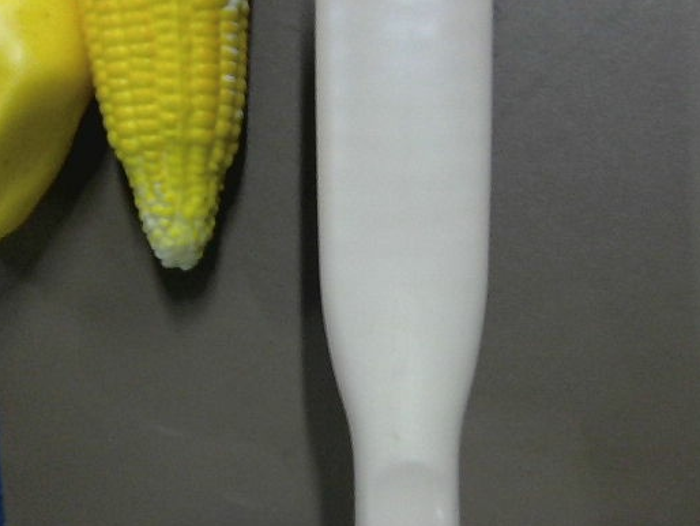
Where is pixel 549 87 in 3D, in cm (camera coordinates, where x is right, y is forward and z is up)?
(6.1, 19.4, 5.3)

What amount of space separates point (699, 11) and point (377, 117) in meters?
0.123

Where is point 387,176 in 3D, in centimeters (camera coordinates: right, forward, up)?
(0.7, 12.5, 1.7)

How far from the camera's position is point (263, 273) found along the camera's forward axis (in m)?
0.212

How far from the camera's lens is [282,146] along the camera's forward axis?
0.676ft

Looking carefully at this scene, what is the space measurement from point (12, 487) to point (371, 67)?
20.8 centimetres

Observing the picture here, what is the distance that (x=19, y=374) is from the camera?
227 millimetres

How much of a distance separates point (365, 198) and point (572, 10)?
4.36 inches

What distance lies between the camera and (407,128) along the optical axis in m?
0.124

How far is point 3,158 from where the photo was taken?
7.05 inches

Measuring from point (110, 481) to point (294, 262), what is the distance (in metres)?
0.107

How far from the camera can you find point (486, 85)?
0.131 metres

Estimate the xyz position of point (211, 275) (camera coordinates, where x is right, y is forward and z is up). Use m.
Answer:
(-0.047, 0.214, -0.004)

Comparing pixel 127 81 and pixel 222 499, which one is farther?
pixel 222 499

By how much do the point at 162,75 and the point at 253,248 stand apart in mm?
65

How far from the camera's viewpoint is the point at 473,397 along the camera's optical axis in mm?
206

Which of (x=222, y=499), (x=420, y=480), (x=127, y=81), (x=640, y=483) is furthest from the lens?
(x=222, y=499)

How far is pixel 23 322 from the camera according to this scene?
225 millimetres

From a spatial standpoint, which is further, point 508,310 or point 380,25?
point 508,310

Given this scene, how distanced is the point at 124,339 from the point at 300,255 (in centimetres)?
7.0

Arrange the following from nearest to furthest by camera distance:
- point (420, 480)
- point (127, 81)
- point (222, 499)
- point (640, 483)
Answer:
point (420, 480) < point (127, 81) < point (640, 483) < point (222, 499)

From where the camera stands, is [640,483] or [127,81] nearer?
[127,81]

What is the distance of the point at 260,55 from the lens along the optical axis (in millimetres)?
204
